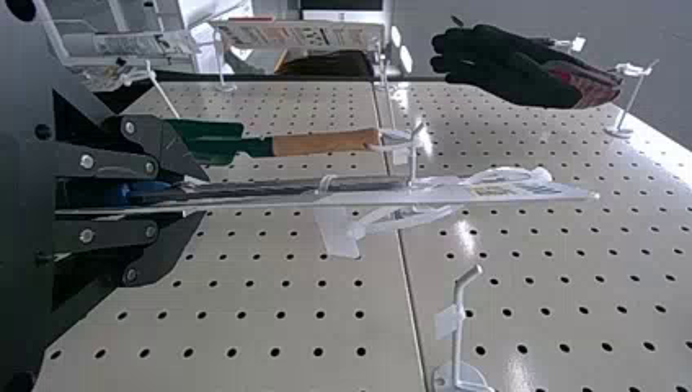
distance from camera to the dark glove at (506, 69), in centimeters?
41.8 cm
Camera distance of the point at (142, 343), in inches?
9.4 in
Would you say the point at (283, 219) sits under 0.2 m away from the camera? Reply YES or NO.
NO
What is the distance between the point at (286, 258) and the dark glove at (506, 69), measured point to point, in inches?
13.2 in
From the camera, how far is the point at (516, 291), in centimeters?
27.6 cm
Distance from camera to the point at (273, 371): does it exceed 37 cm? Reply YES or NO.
NO
